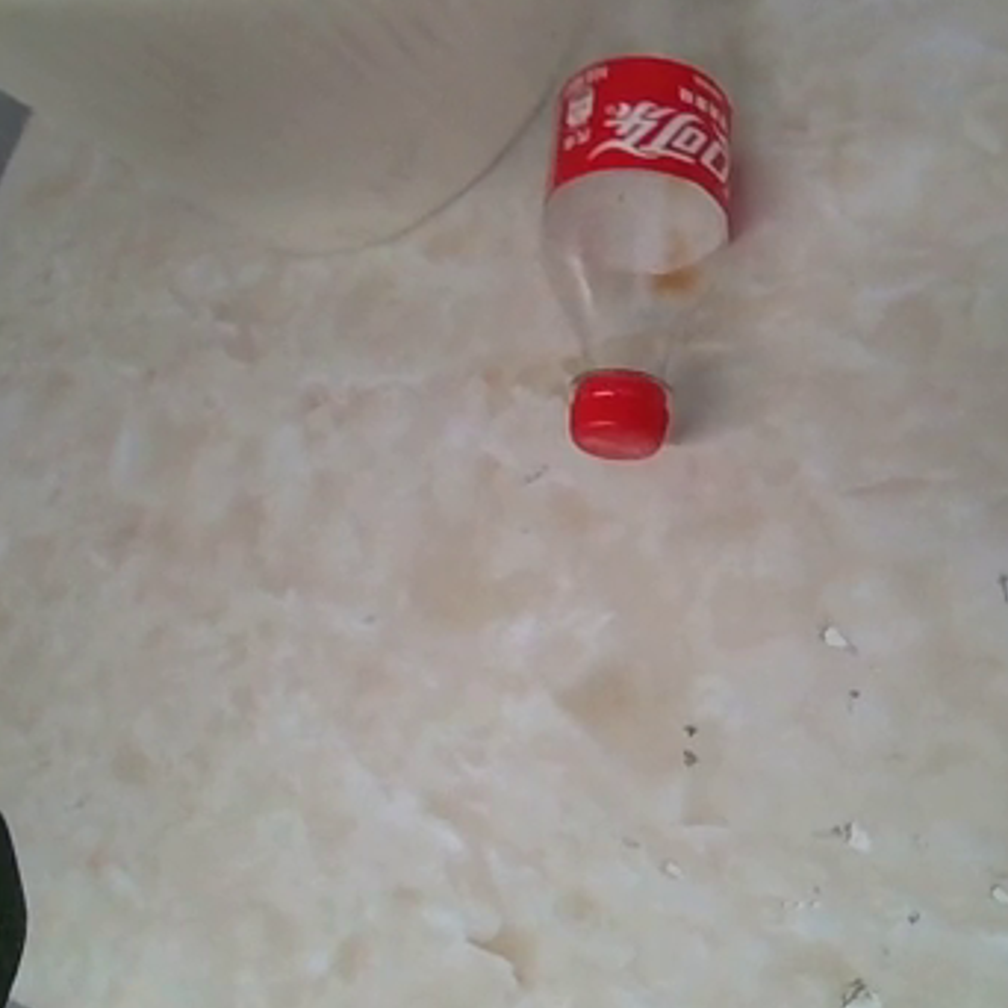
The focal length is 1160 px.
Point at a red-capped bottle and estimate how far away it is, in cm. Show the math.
Position in the image: (641, 137)
Edge pixels: (554, 145), (728, 149)
Size in pixels = √((728 - 554)² + (149 - 145)²) = 174 px
Physical size ≈ 5.7 cm
Depth = focal length × physical size / size in pixels = 1160 × 5.7 / 174 = 38.0 cm
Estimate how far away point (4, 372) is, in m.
0.654
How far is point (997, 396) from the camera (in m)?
0.331
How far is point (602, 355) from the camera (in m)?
0.389
